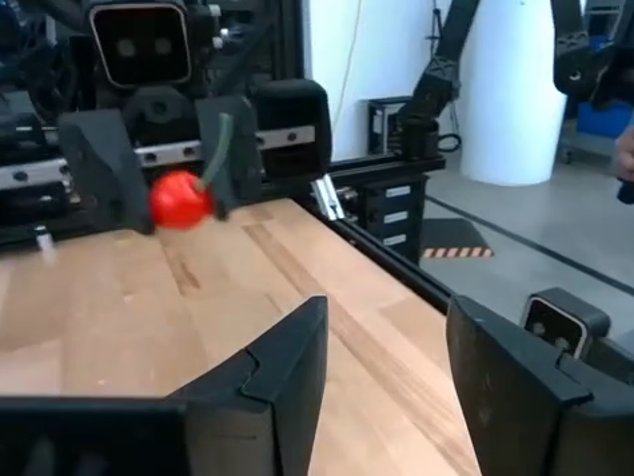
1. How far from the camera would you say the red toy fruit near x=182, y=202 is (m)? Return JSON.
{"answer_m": 0.176}
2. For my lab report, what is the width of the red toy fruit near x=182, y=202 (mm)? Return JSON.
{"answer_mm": 27}
